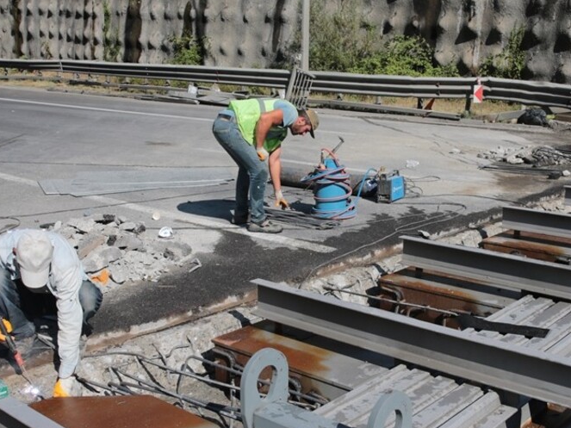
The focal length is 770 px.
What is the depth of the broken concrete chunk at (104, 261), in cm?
623.0
